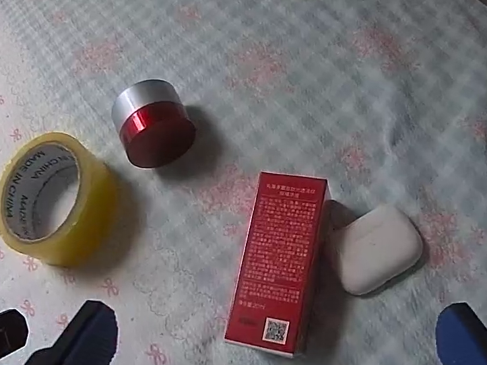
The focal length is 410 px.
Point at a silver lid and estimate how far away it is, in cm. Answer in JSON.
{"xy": [145, 98], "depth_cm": 27.4}
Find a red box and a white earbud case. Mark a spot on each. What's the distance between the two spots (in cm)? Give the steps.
Red box: at (281, 262), depth ≈ 23.4 cm
White earbud case: at (374, 249), depth ≈ 24.9 cm
Gap across the image ≈ 5.8 cm
Depth gap = 24.9 − 23.4 = 1.5 cm
Straight-line distance = √(gap across the image² + depth gap²) = √(5.8² + 1.5²) = 6.0 cm
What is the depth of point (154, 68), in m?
0.340
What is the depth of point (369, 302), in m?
0.251
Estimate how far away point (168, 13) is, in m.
0.360
